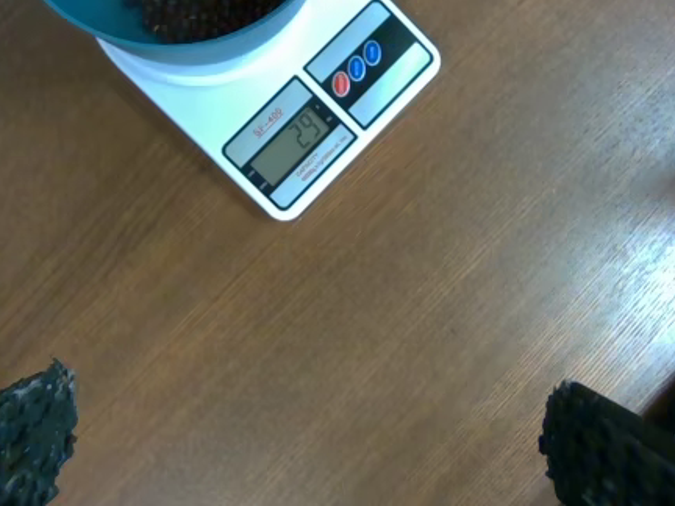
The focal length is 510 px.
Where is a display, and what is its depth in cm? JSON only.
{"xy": [305, 130], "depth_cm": 31.9}
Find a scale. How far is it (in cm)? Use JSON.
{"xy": [283, 108], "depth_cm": 31.7}
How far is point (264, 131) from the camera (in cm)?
31.6
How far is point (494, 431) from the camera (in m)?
0.320
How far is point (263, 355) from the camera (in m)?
0.321
